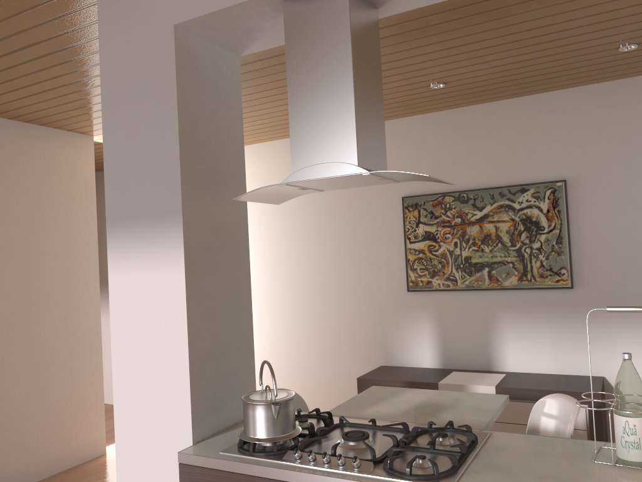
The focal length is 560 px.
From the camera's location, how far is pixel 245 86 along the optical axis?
366cm

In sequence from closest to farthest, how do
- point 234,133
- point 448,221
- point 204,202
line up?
point 204,202 → point 234,133 → point 448,221

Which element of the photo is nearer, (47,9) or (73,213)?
(47,9)

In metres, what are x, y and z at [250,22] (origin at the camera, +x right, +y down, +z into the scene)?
(-0.26, -0.81, 2.05)

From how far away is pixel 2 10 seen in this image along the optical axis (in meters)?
2.43

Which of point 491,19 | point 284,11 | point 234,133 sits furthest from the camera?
point 491,19

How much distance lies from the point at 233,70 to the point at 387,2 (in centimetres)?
73

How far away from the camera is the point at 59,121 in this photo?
4.26 m

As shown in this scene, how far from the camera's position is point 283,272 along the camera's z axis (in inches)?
208

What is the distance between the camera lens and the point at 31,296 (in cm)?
420

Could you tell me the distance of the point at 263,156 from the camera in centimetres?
540

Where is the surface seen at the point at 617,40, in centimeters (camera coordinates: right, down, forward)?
(170, -114, 318)

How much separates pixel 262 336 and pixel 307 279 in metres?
0.76

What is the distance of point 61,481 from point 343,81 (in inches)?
151

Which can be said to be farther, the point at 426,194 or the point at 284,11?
the point at 426,194

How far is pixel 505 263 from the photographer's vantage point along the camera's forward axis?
14.1 ft

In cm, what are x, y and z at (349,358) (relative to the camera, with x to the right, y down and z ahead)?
(25, 104, 495)

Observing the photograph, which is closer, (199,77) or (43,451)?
(199,77)

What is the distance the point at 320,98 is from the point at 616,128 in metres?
3.00

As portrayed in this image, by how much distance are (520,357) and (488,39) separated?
2407mm

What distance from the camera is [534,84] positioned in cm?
395

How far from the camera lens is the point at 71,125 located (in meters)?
4.39

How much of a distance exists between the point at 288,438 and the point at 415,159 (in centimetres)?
323
